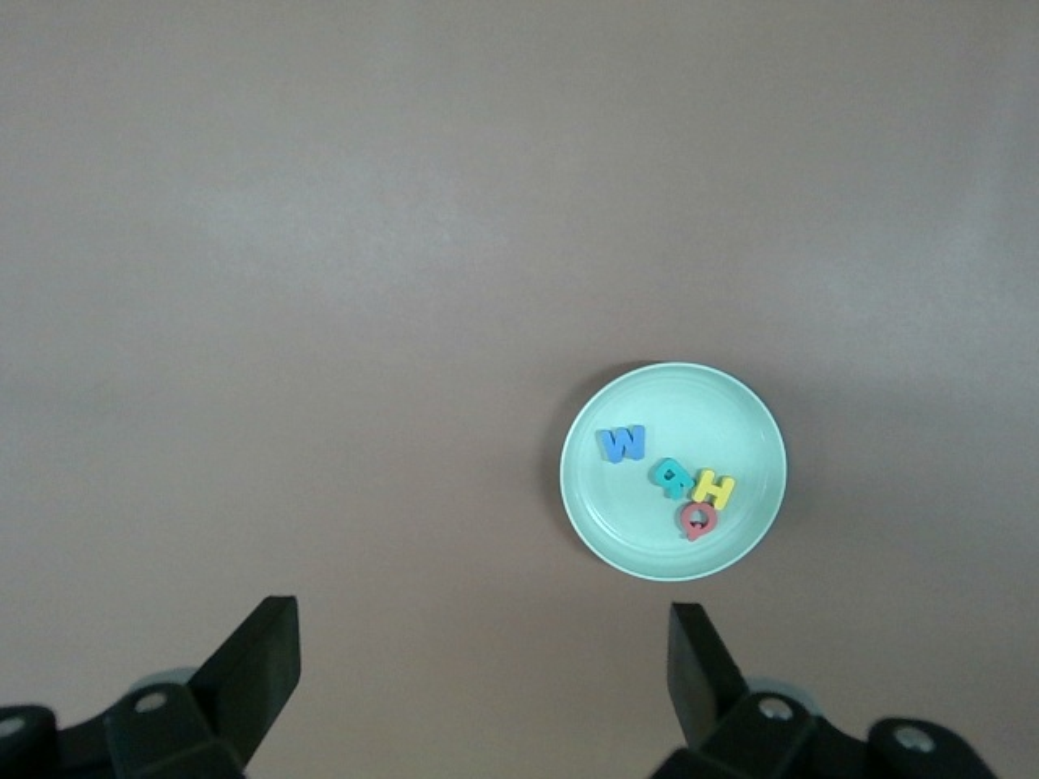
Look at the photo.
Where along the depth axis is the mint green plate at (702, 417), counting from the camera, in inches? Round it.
22 inches.

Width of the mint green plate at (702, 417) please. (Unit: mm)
198 millimeters.

